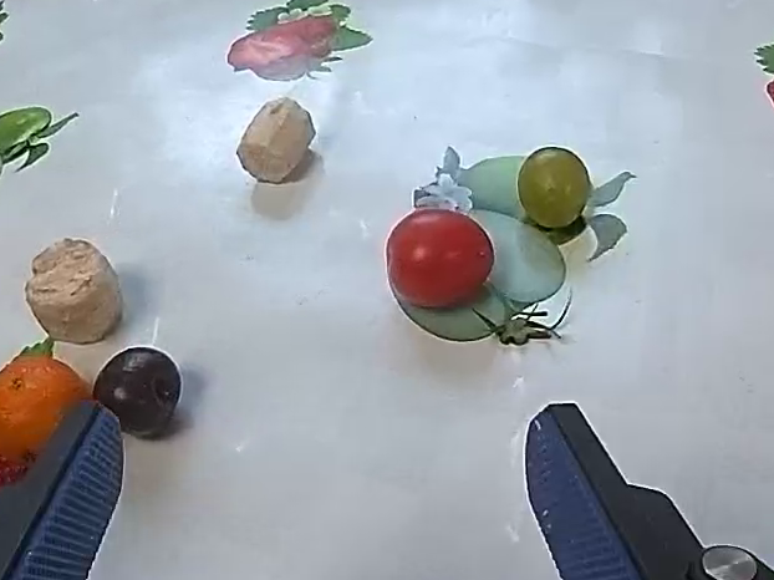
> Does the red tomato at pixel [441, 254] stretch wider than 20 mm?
Yes
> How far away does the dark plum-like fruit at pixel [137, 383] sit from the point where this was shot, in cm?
22.3 cm
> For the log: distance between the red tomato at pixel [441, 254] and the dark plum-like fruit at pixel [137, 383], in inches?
3.9 in
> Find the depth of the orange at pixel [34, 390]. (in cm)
21.5 cm
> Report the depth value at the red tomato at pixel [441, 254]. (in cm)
23.2 cm
